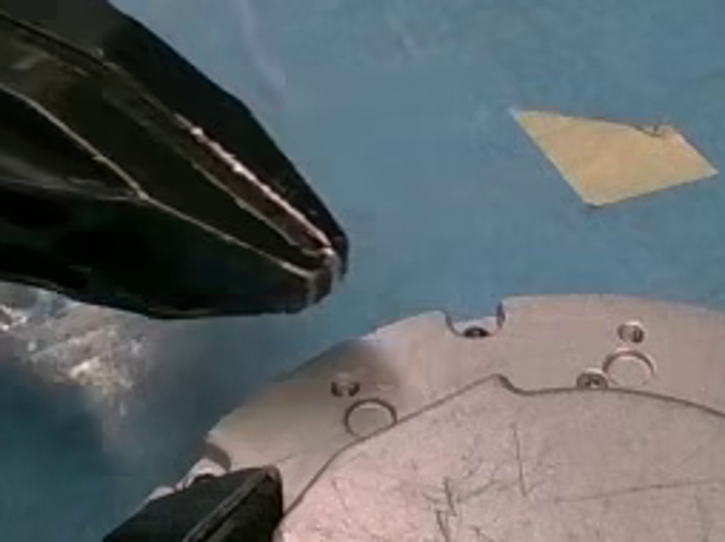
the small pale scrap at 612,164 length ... 29 mm.
